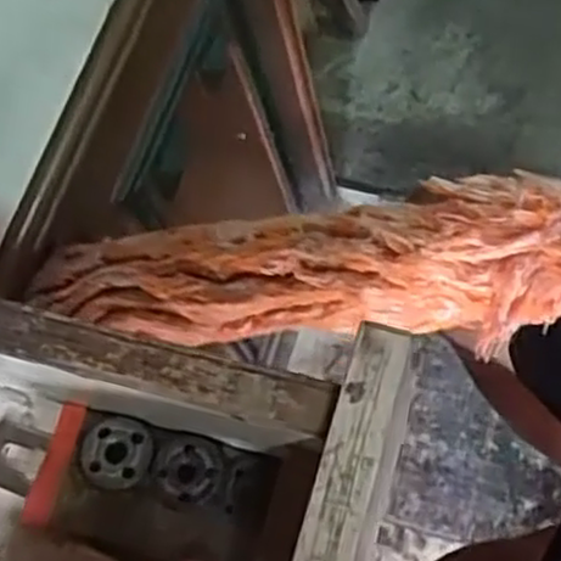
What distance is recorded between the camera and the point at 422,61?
4.172 ft

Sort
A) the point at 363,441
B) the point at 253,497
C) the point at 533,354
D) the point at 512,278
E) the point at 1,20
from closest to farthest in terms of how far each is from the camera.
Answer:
the point at 363,441 < the point at 253,497 < the point at 1,20 < the point at 512,278 < the point at 533,354

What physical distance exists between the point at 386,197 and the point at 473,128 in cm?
16.5

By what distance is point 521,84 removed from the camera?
4.028ft

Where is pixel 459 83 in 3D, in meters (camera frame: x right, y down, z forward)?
(0.258, -0.284, 1.240)

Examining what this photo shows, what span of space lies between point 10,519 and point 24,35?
21.8 cm

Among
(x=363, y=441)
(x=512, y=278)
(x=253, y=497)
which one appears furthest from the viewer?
(x=512, y=278)

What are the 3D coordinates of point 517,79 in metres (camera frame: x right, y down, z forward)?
(0.340, -0.288, 1.226)

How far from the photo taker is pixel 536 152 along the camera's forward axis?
1.160 m

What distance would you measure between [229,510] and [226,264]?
162mm

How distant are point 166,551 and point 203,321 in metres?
0.155

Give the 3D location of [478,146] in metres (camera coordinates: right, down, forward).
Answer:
(0.286, -0.193, 1.242)

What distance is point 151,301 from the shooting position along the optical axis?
486 millimetres

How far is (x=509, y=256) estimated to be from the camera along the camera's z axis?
1.524 feet

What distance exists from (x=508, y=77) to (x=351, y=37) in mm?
240

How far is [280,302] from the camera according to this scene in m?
0.490

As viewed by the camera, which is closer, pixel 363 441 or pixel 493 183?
pixel 363 441

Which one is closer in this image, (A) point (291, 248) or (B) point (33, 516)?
(B) point (33, 516)

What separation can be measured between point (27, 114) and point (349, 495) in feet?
0.860

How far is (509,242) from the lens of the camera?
46.5cm

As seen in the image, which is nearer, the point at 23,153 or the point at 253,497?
the point at 253,497

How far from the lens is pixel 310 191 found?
114.3 centimetres

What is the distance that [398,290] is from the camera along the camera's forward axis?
0.479 meters
